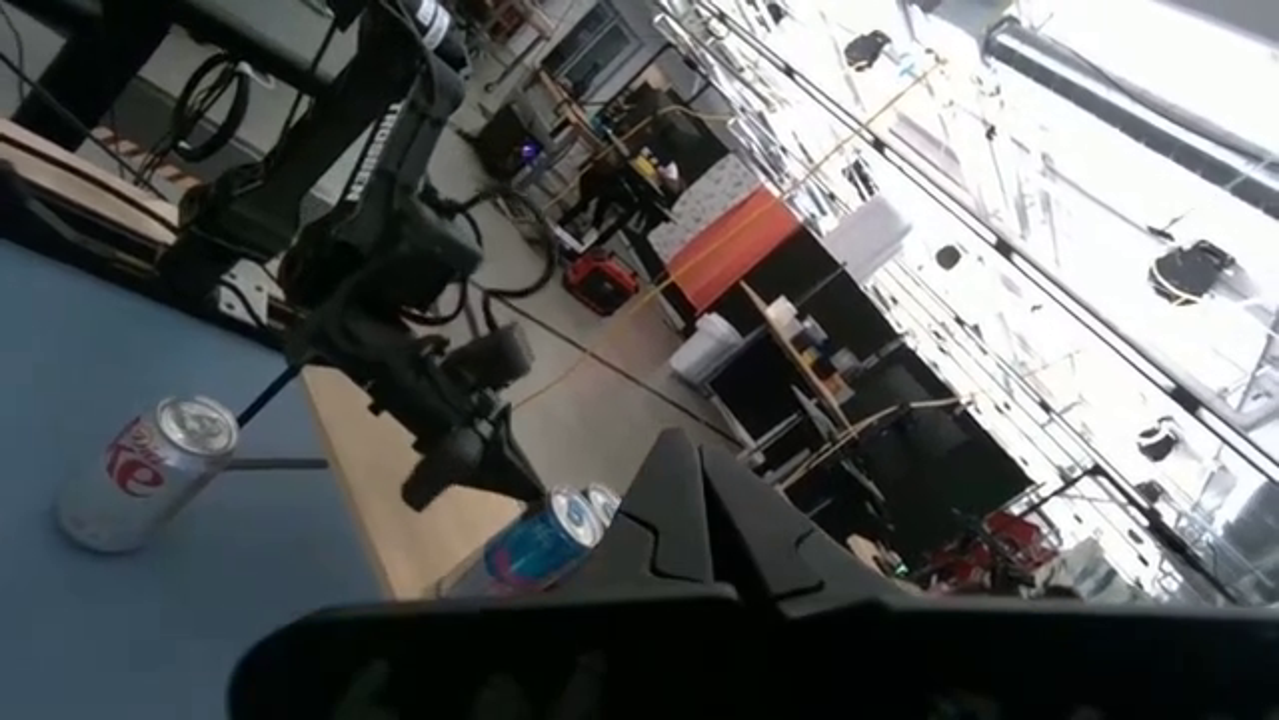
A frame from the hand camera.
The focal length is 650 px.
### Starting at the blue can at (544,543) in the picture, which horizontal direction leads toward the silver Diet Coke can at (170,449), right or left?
left

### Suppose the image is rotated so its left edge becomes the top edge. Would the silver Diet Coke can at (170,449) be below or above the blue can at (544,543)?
above

